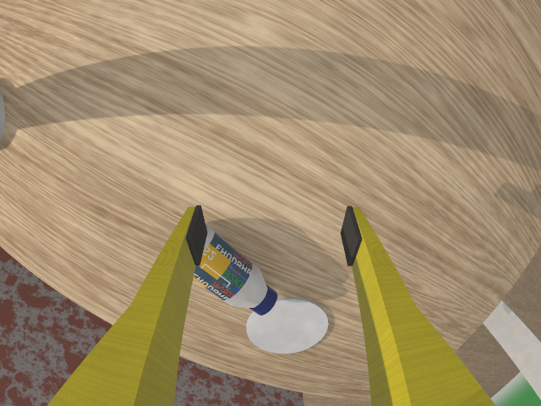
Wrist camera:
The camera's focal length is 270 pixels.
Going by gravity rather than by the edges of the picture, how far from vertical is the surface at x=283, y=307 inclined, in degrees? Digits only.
90

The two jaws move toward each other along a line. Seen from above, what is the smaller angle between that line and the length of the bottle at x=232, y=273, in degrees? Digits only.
45

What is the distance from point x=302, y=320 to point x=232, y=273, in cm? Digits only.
12.7

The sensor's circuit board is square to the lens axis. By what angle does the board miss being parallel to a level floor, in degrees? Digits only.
20

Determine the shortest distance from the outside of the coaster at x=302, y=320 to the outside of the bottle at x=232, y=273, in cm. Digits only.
1.6

